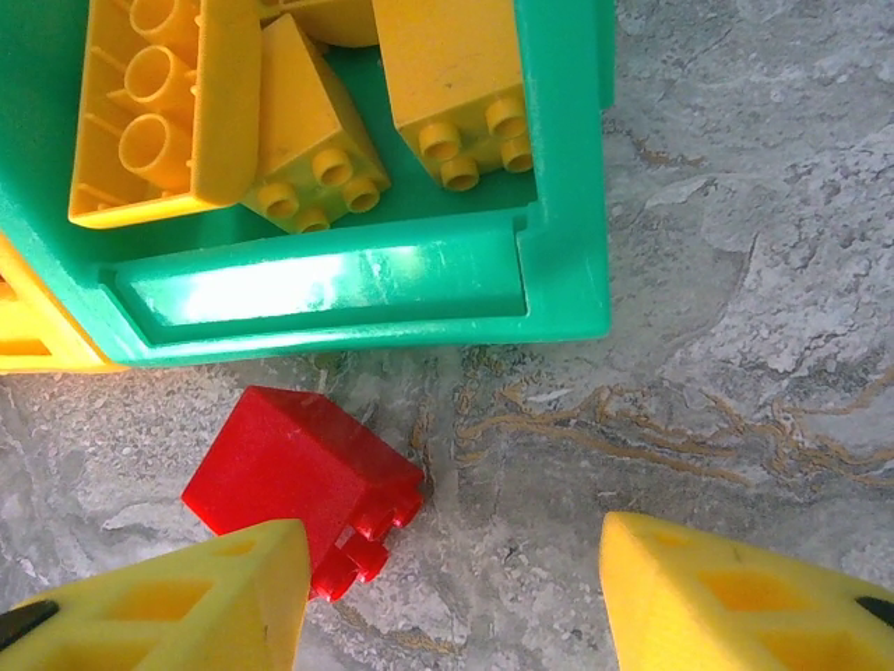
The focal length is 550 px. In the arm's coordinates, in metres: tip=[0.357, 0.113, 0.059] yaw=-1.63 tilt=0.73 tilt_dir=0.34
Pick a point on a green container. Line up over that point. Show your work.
Green container: at (500, 262)
Where the gripper would land: (511, 518)
Offset right in the image ≈ 0.010 m, after correcting for the viewing angle (in raw pixels, the point is left of the landing spot)
Offset up in the image ≈ 0.050 m
Image right, in the arm's axes = (cos(yaw), sin(yaw)) = (cos(-1.63), sin(-1.63)) = (-0.059, -0.998)
Image up, in the arm's axes = (-sin(yaw), cos(yaw)) = (0.998, -0.059)
Move = offset right · image right + offset up · image up = 0.010 · (-0.059, -0.998) + 0.050 · (0.998, -0.059) = (0.049, -0.013) m
Goal = tip + move = (0.357, 0.113) + (0.049, -0.013) = (0.406, 0.100) m
Length of the move = √(0.049² + (-0.013)²) = 0.051 m
Already lined up (within 0.02 m)? 0.051 ≥ 0.02, so no
